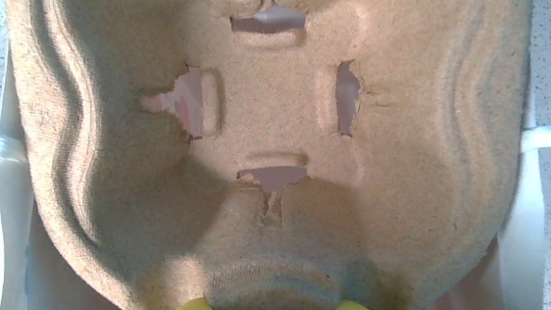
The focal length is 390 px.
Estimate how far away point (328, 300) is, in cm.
8.7
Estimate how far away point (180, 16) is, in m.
0.101
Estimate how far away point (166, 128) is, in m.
0.103
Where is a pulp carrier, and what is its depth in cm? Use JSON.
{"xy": [272, 139], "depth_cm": 11.9}
